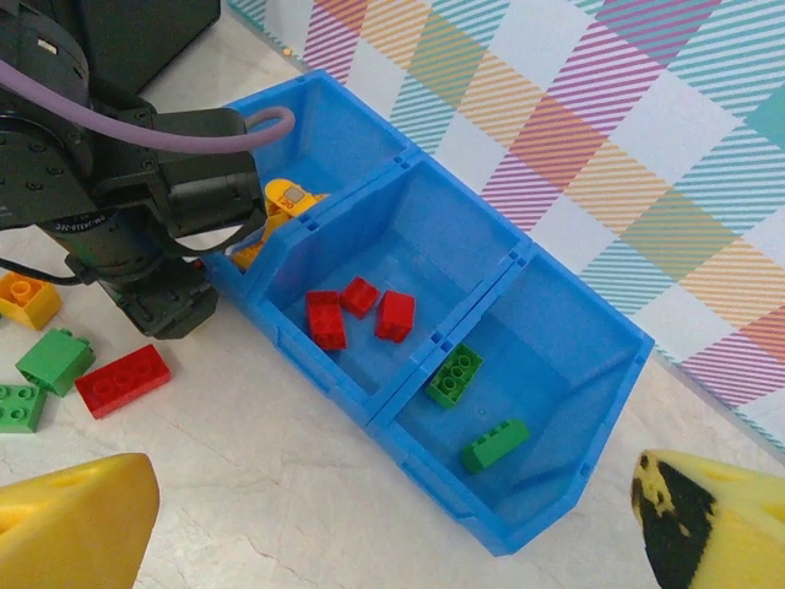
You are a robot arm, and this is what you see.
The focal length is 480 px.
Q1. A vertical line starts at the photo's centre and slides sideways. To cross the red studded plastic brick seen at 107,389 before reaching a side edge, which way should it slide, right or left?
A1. left

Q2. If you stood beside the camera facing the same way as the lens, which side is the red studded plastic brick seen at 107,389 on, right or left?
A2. left

